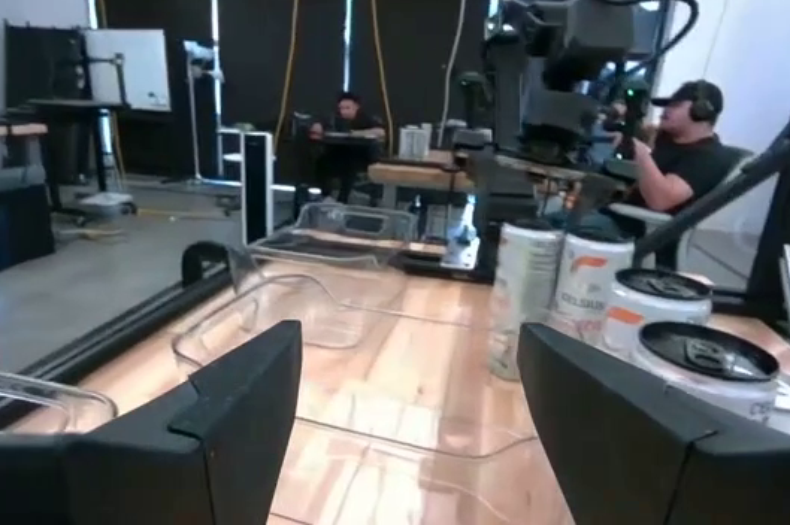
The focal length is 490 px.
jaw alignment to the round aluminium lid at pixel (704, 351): right 153 mm; down 65 mm
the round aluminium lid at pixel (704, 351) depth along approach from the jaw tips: 108 mm
